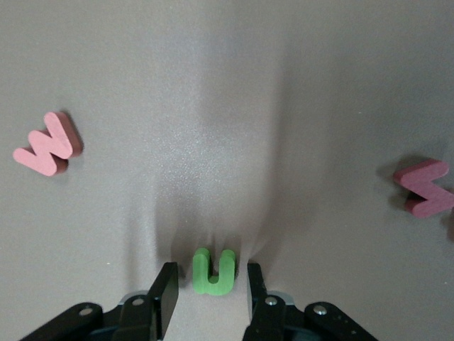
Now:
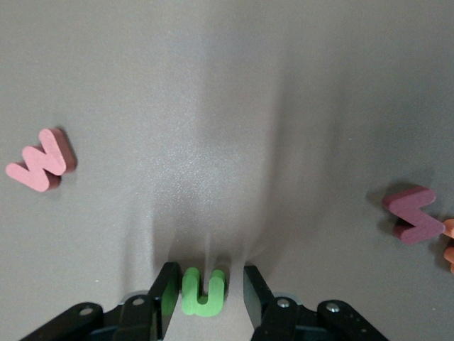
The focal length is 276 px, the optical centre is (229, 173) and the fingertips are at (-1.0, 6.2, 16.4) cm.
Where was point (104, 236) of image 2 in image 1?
[113, 218]
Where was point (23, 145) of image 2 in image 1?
[29, 130]
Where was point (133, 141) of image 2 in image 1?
[138, 122]
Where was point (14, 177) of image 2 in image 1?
[22, 162]
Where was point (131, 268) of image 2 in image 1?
[141, 250]
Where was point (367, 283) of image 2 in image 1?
[378, 259]
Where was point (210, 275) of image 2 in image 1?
[220, 255]
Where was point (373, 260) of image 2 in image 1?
[384, 235]
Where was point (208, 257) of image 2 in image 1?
[218, 237]
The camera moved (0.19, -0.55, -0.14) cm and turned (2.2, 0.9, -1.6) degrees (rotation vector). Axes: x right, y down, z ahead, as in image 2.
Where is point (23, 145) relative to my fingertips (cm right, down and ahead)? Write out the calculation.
Same point in image 1: (29, 130)
Lens distortion: small
Corrected for the turn = (29, 130) rotated by (-2.2, -0.9, 1.6) degrees = (25, 135)
Parallax in y = 135 - 145 = -10 px
Pixels from centre = 135 - 173 = -38 px
Depth = (focal length × move down - pixels from centre × move ahead) / parallax = (276 × (-0.55) - (-38) × (-0.14)) / (-10) = (-151.8 - 5.32) / (-10) = -157.12 / (-10) = 15.7 cm
Right of the camera = (x - centre x) × depth / focal length = (23 - 229) × 15.7 / 276 = -11.7 cm
Down from the camera = (y - centre y) × depth / focal length = (145 - 173) × 15.7 / 276 = -1.6 cm
From the fingertips = (right, down, depth) - fingertips = (-11.7, -1.6, 15.7) - (-1.0, 6.2, 16.4) = (-10.7, -7.8, -0.7) cm
Between the fingers? no
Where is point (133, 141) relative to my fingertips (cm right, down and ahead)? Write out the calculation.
Same point in image 1: (138, 122)
Lens distortion: small
Corrected for the turn = (138, 122) rotated by (-2.2, -0.9, 1.6) degrees = (135, 130)
Parallax in y = 130 - 141 = -11 px
Pixels from centre = 130 - 173 = -43 px
Depth = (focal length × move down - pixels from centre × move ahead) / parallax = (276 × (-0.55) - (-43) × (-0.14)) / (-11) = (-151.8 - 6.02) / (-11) = -157.82 / (-11) = 14.3 cm
Right of the camera = (x - centre x) × depth / focal length = (133 - 229) × 14.3 / 276 = -5.0 cm
Down from the camera = (y - centre y) × depth / focal length = (141 - 173) × 14.3 / 276 = -1.7 cm
From the fingertips = (right, down, depth) - fingertips = (-5.0, -1.7, 14.3) - (-1.0, 6.2, 16.4) = (-4.0, -7.9, -2.1) cm
Between the fingers? no
